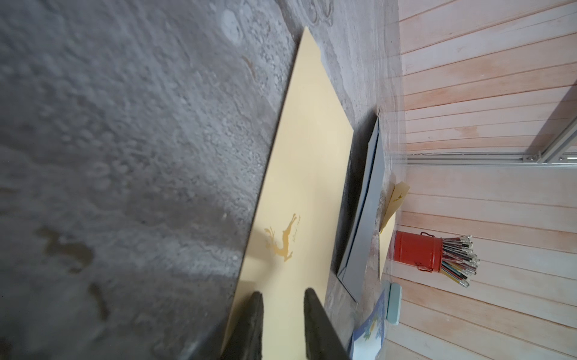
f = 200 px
distance from camera to the point at (90, 291)? ~4.8 centimeters.
Looking at this photo, what's the depth of the point at (207, 200)? ~7.2 centimeters.
Estimate, in the real 3D scene, the distance from the point at (369, 295) to the point at (512, 241). ~63.4 centimeters.
In this picture, how far from the camera is the point at (512, 241)? ~62.4 centimeters.
Give me the range from the camera to the point at (446, 192). ~74.8 centimeters.
is the camera less than 20 centimeters away from the point at (369, 295)
Answer yes or no. No.
Estimate, in the real 3D scene, the distance from the point at (90, 291) to the point at (380, 157). ~35.0 centimeters.
Give the 3D distance separating the point at (207, 200) and the point at (390, 37). ~40.1 centimeters.
